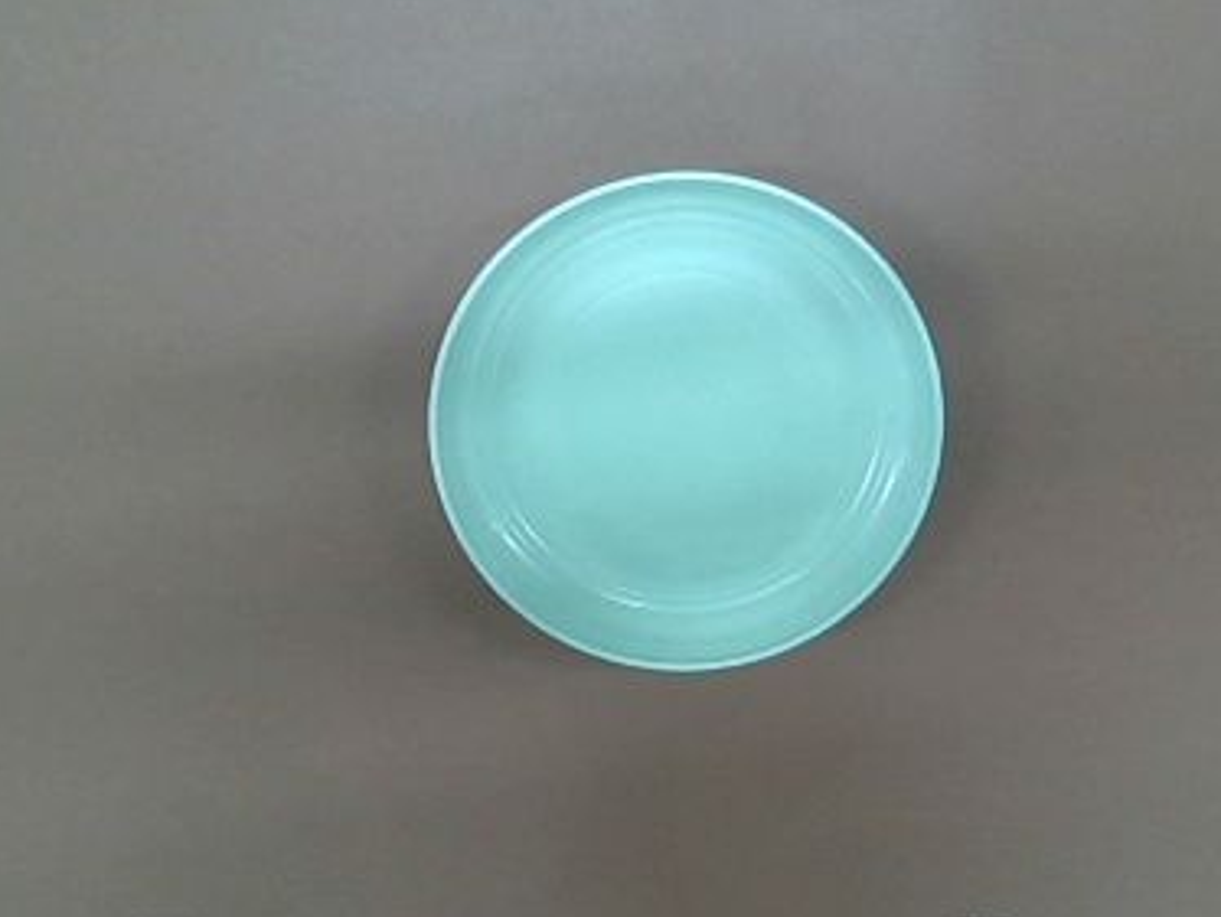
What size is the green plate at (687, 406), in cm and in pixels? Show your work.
Actual size ≈ 19.7 cm
Edge pixels: (432, 420), (941, 420)
Apparent size = 941 - 432 = 509 px
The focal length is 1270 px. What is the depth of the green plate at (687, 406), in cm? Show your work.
Depth = focal length · actual size / apparent size = 1270 · 19.7 / 509 = 49.2 cm
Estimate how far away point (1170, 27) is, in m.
0.476
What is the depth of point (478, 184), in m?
0.485
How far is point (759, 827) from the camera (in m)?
0.562
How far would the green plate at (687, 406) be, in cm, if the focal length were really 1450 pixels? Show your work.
Depth = focal length · actual size / apparent size = 1450 · 19.7 / 509 = 56.1 cm
